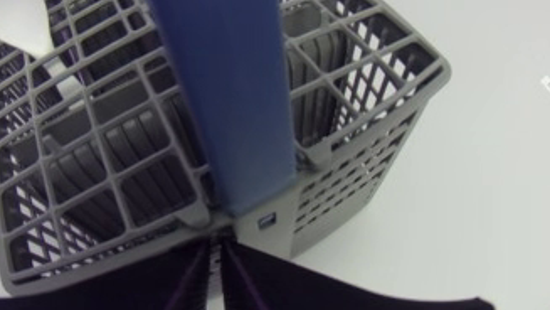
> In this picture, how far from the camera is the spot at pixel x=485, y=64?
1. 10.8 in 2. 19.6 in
1.
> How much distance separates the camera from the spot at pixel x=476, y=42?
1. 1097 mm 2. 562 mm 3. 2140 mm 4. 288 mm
4.
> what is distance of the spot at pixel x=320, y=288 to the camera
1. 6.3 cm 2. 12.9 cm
1.
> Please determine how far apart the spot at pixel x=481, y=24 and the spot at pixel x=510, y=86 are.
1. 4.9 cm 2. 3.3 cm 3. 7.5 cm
3.
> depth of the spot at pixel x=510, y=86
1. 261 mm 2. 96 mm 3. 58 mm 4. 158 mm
1.
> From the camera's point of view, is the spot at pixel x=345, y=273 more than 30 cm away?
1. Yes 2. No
2.
